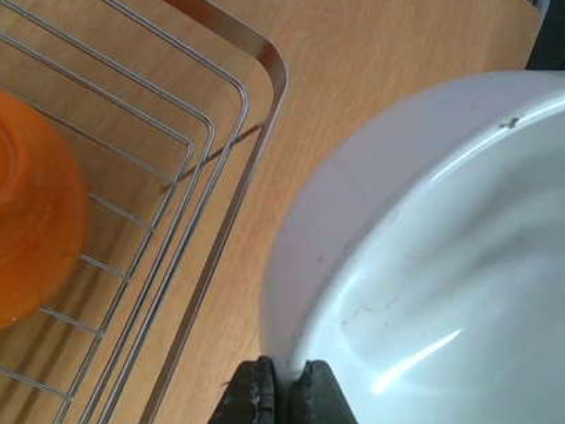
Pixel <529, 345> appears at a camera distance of fourteen centimetres.
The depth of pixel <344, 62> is forty-four centimetres.
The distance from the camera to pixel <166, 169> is thirty-three centimetres.
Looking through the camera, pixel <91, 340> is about twenty-seven centimetres away.
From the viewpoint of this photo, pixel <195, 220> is thirty-one centimetres away.
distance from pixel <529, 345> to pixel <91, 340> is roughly twenty-one centimetres
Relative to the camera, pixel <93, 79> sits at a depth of thirty-three centimetres.
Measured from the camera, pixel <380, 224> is eight centimetres away.
